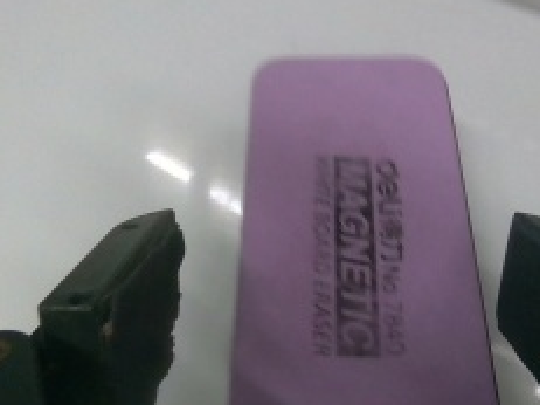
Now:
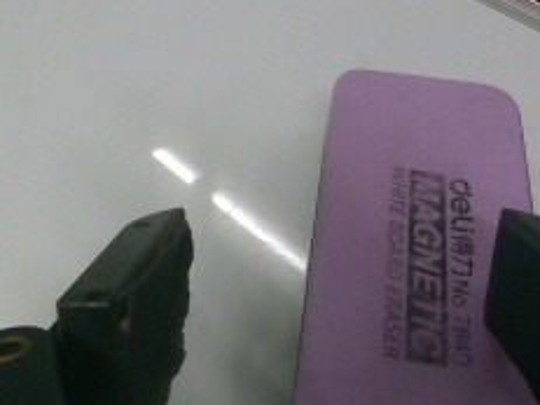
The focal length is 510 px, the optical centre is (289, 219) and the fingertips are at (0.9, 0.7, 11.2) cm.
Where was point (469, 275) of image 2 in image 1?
[399, 260]
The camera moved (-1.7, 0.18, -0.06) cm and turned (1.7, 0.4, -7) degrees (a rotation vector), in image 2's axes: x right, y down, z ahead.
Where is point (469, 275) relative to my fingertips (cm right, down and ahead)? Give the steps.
Same point in image 1: (399, 260)
Lens distortion: small
With the camera's turn undone = (399, 260) rotated by (-1.7, -0.4, 7) degrees = (389, 288)
Shift in x = 389 - 469 = -80 px
Pixels from centre = 389 - 289 = 100 px
Depth = (focal length * move right - pixels from centre * move ahead) / shift = (510 * (-1.7) - 100 * (-0.06)) / (-80) = (-867 - (-6)) / (-80) = -861 / (-80) = 10.8 cm
Right of the camera = (x - centre x) * depth / focal length = (469 - 289) * 10.8 / 510 = 3.8 cm
Down from the camera = (y - centre y) * depth / focal length = (275 - 219) * 10.8 / 510 = 1.2 cm
Offset = (right, down, depth) - fingertips = (3.8, 1.2, 10.8) - (0.9, 0.7, 11.2) = (2.9, 0.5, -0.4) cm
If I closed now, would that point be between the fingertips? maybe
